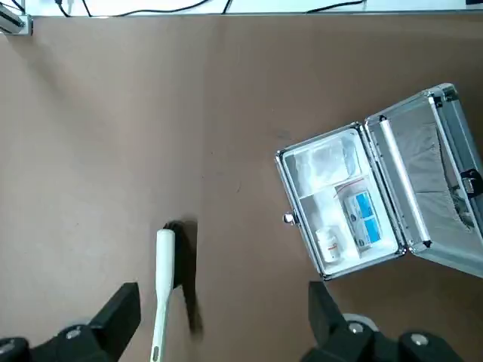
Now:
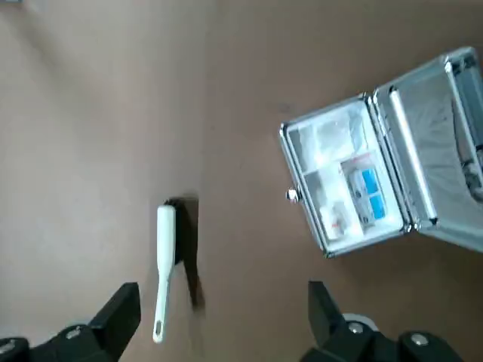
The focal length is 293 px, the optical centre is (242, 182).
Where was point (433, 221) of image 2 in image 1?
[427, 244]
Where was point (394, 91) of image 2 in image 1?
[384, 120]
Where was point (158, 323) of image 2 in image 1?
[155, 349]
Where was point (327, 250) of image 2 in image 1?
[324, 273]
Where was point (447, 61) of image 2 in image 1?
[430, 94]
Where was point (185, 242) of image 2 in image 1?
[183, 266]
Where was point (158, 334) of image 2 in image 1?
[155, 360]
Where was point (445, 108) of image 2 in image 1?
[431, 136]
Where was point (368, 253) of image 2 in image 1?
[365, 276]
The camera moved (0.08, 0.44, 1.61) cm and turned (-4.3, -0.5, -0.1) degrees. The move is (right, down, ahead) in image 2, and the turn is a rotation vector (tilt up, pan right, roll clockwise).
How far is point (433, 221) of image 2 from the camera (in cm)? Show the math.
Match in image 1: (427, 244)
Lens distortion: small
Corrected for the turn = (427, 244) rotated by (4.3, 0.5, 0.1) degrees = (428, 222)
Disparity in x = 428 - 433 = -5 px, too small to triangulate
Estimated depth ~ 48.1 cm
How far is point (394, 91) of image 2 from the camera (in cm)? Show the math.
Match in image 1: (384, 120)
Lens distortion: small
Corrected for the turn = (384, 120) rotated by (4.3, 0.5, 0.1) degrees = (390, 97)
Disparity in y = 97 - 91 = 6 px, too small to triangulate
Estimated depth ~ 46.4 cm
